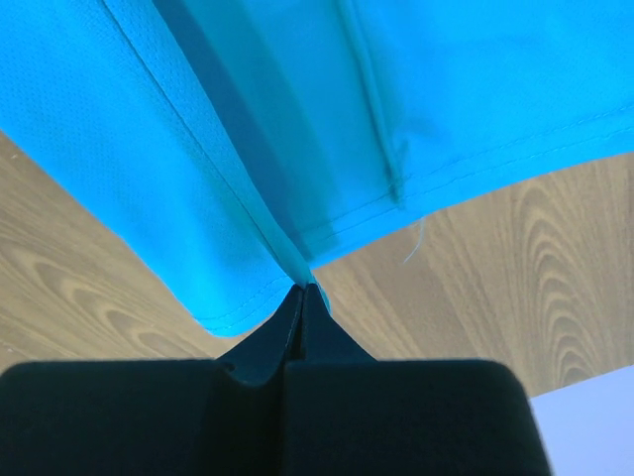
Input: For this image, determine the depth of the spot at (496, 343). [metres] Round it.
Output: 0.27
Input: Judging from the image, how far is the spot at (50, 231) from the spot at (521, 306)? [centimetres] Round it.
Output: 26
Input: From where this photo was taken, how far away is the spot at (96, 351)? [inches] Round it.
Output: 9
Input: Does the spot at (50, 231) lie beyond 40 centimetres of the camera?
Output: No.
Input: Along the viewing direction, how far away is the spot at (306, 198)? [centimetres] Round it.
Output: 16
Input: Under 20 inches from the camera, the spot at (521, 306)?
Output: Yes.
